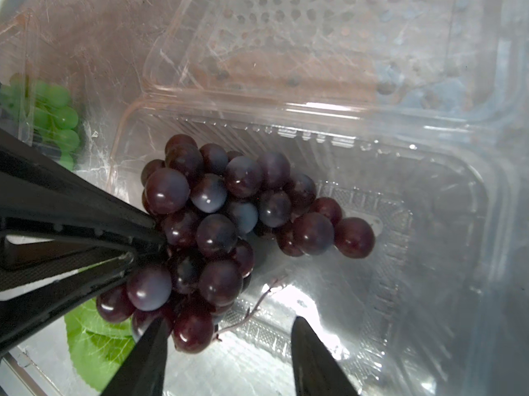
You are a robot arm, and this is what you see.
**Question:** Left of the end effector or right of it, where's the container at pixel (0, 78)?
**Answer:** left

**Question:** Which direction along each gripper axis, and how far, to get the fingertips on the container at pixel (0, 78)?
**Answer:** left: 17.2 centimetres, up: 5.6 centimetres, forward: 15.0 centimetres

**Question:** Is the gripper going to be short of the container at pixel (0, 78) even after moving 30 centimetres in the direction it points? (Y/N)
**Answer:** N

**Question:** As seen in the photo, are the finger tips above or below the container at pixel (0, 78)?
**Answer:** below

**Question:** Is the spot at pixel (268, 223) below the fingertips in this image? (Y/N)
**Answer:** N

